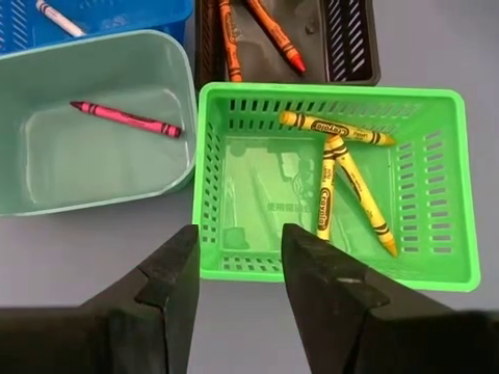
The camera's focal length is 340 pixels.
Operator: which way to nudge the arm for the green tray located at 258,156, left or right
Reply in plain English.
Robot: Should be right.
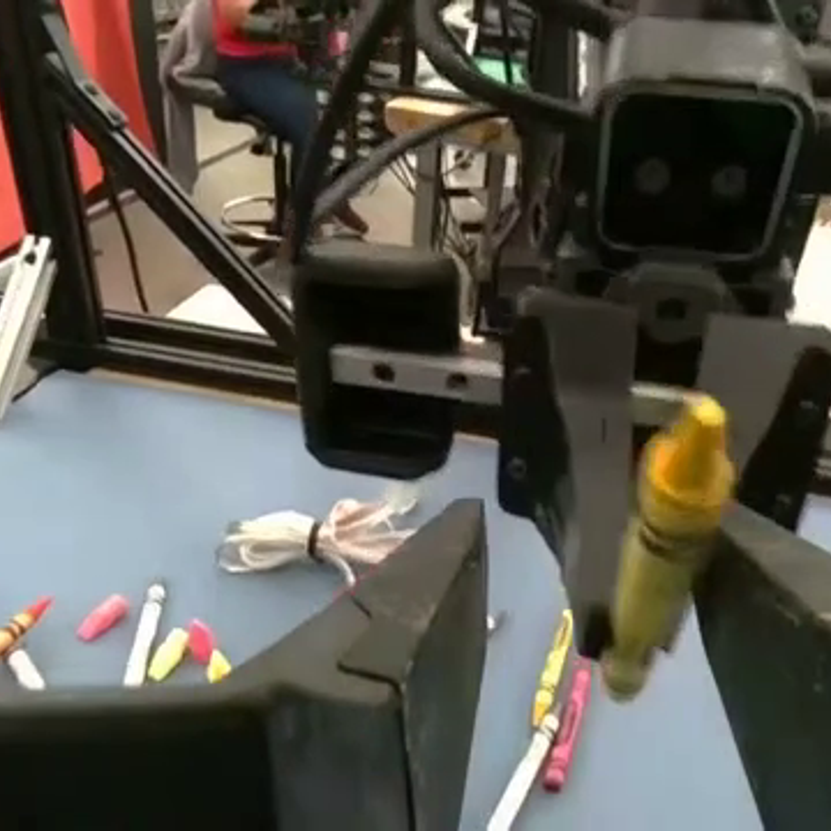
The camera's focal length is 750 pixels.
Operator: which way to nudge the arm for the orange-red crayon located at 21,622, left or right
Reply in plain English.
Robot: Should be left.
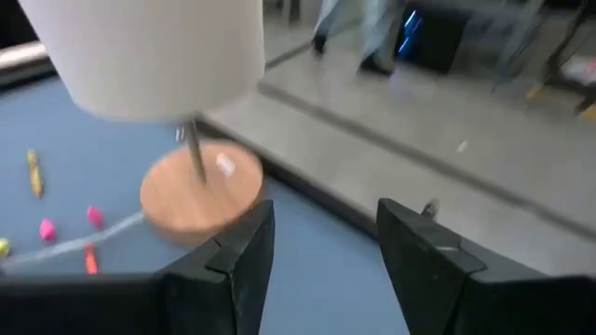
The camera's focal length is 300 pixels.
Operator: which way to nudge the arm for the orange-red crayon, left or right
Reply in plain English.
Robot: Should be left.
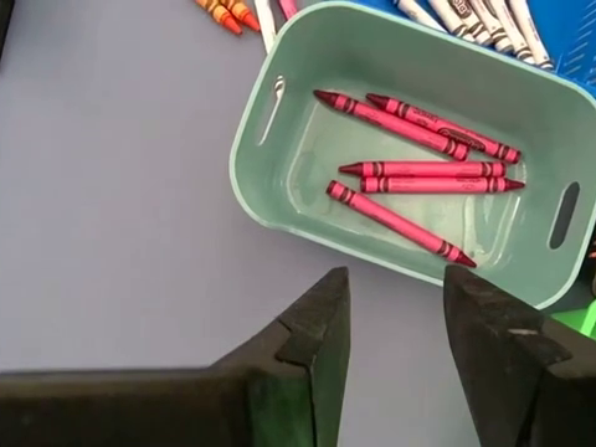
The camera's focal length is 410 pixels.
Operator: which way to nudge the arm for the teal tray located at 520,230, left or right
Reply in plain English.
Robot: Should be right.
